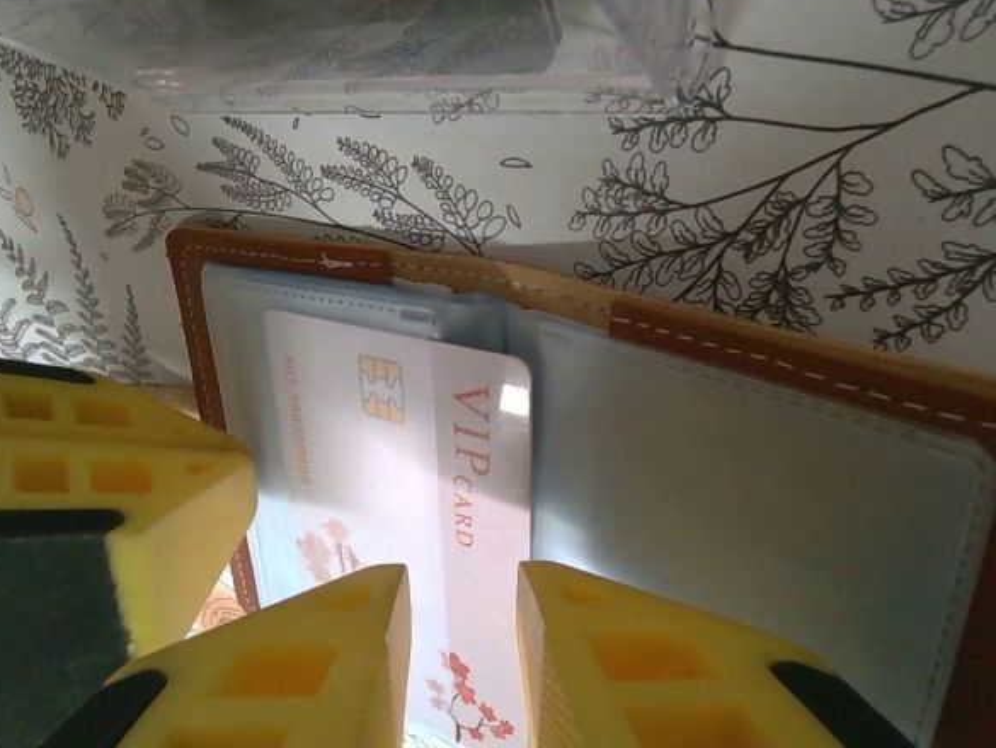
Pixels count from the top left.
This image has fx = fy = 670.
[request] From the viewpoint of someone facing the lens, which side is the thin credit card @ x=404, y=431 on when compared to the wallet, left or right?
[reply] Right.
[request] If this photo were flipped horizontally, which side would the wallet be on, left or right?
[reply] Left.
